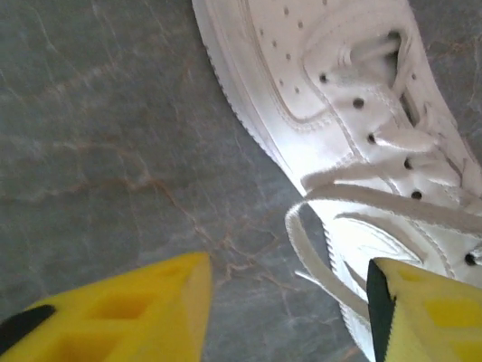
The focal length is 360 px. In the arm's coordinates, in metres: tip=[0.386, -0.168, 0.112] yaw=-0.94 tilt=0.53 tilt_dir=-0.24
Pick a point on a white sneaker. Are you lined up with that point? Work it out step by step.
White sneaker: at (306, 20)
Spot straight below the gripper: (214, 193)
Error right in the picture ≈ 0.024 m
Error up in the picture ≈ 0.075 m
Picture right, in the arm's axes = (cos(yaw), sin(yaw)) = (cos(-0.94), sin(-0.94)) = (0.590, -0.808)
Picture up, in the arm's axes = (-sin(yaw), cos(yaw)) = (0.808, 0.590)
Move = error right × picture right + error up × picture up = 0.024 × (0.590, -0.808) + 0.075 × (0.808, 0.590) = (0.075, 0.025) m
New position = tip + move = (0.386, -0.168) + (0.075, 0.025) = (0.461, -0.143) m
Distance to move = √(0.075² + 0.025²) = 0.079 m
Lined up (within 0.02 m)? 0.079 ≥ 0.02, so no
